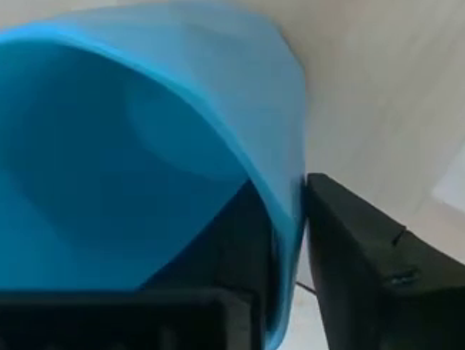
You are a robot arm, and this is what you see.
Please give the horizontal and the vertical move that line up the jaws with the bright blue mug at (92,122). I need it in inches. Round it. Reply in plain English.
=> You point straight at the bright blue mug at (92,122) after moving 2 in to the left and 0 in up.
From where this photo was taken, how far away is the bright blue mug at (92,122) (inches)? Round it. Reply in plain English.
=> The distance from the camera to the bright blue mug at (92,122) is 6 in.
